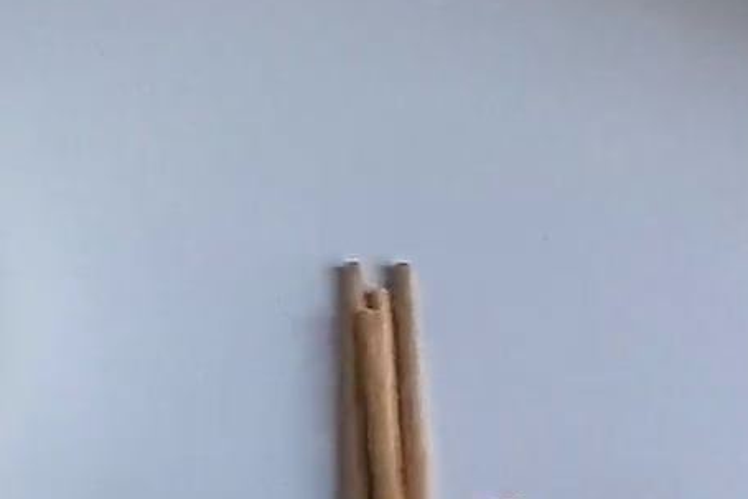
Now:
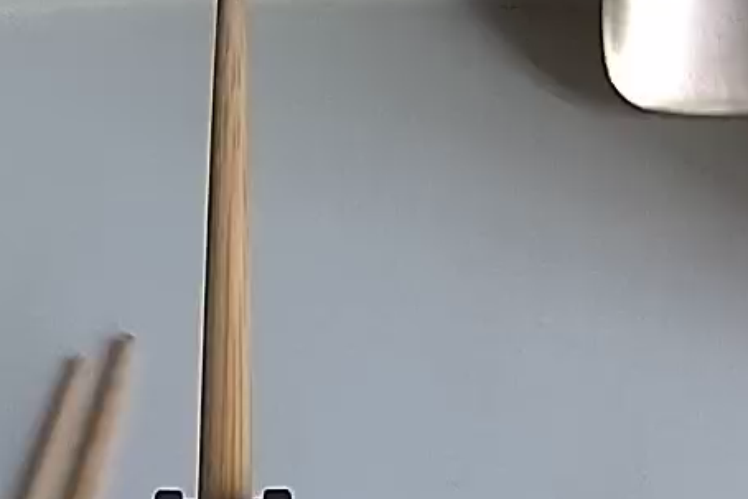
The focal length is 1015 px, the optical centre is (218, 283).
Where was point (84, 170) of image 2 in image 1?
[298, 71]
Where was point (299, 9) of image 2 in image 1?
out of view
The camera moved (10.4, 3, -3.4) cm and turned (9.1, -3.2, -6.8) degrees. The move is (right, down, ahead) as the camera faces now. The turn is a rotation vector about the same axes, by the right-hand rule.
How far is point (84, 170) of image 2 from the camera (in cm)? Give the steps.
Same point in image 1: (298, 71)
Lens distortion: small
Without the rotation = (298, 71) rotated by (-9.1, 3.2, 6.8) degrees = (368, 248)
Parallax in x = 368 - 84 = 284 px
Pixels from centre = 368 - 218 = 150 px
Depth = (focal length * move right - pixels from centre * move ahead) / parallax = (1015 * 10.4 - 150 * (-3.4)) / 284 = (10556 - (-510)) / 284 = 11066 / 284 = 39.0 cm
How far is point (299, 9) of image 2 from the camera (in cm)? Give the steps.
Same point in image 1: out of view, so can't triangulate
Depth: about 44.0 cm
